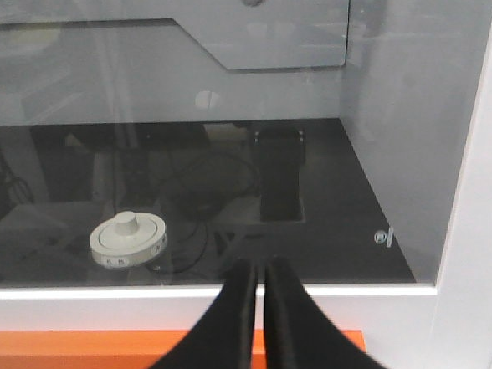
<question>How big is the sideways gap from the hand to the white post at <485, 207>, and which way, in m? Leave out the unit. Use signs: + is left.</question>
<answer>-0.141</answer>
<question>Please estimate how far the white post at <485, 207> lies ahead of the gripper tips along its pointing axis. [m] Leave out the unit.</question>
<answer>0.137</answer>
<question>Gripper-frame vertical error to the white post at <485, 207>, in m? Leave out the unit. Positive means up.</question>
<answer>-0.034</answer>
